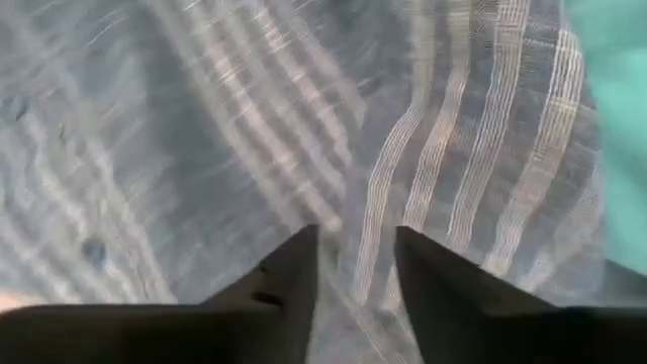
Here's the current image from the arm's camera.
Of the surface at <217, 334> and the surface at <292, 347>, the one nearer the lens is the surface at <217, 334>.
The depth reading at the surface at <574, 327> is 4cm.
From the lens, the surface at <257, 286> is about 6cm away.
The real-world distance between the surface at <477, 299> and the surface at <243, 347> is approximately 4cm.
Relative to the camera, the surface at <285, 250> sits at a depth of 8cm.
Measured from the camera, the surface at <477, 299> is 6cm away.
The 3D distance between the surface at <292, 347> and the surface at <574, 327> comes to 5cm.
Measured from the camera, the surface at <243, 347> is 4cm away.
